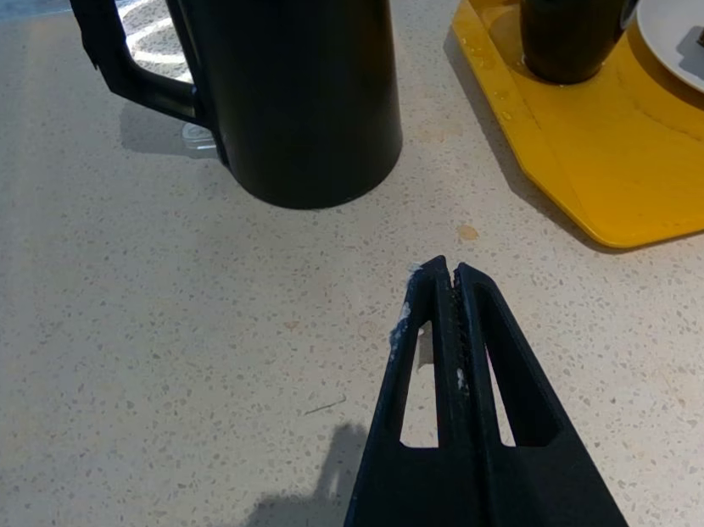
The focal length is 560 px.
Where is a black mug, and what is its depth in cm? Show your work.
Location: (574, 20)
Opposite edges: (522, 36), (620, 36)
Size in pixels = 620 − 522 = 98 px
Physical size ≈ 7.4 cm
Depth = focal length × physical size / size in pixels = 560 × 7.4 / 98 = 42.3 cm
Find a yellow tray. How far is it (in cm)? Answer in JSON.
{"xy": [661, 164], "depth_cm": 41.1}
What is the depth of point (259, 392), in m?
0.327
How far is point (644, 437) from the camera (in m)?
0.312
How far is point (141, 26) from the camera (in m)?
0.496
